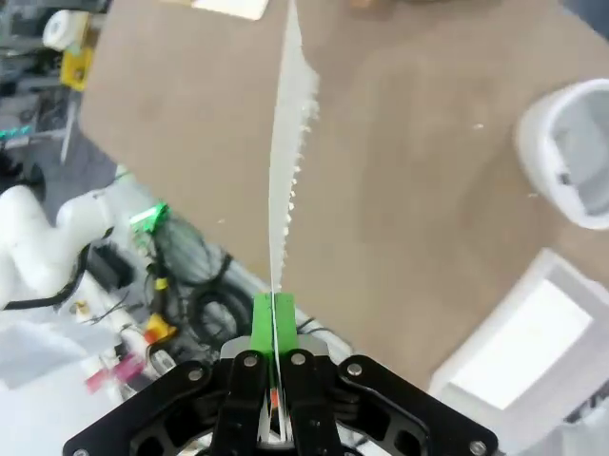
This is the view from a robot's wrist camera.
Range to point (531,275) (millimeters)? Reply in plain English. The range from the camera to point (531,275) is 401 millimeters.
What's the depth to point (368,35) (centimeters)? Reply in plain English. Looking through the camera, point (368,35) is about 39.4 centimeters away.
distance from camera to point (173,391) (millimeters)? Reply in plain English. Point (173,391) is at a depth of 89 millimeters.
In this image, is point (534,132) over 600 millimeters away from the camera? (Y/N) N
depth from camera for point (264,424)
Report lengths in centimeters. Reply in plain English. Measured from the camera, point (264,424) is 8.3 centimeters away.
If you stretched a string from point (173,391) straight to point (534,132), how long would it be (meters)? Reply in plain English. Taking depth into account, point (173,391) and point (534,132) are 0.356 meters apart.
